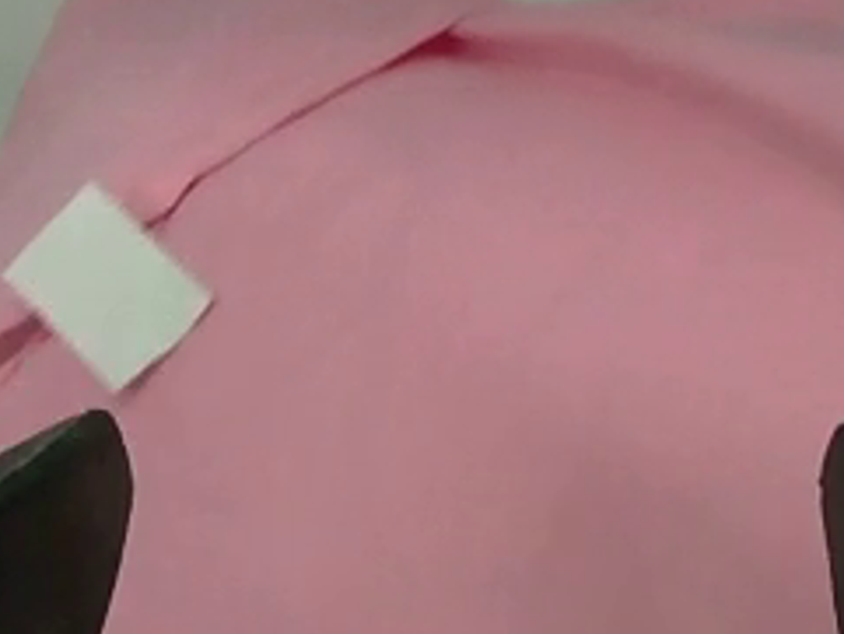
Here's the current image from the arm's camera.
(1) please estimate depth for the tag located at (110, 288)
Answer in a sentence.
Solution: The tag located at (110, 288) lies at roughly 30.1 cm from the camera.
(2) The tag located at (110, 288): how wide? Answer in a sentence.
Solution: Edge to edge, the tag located at (110, 288) spans 3.0 cm.
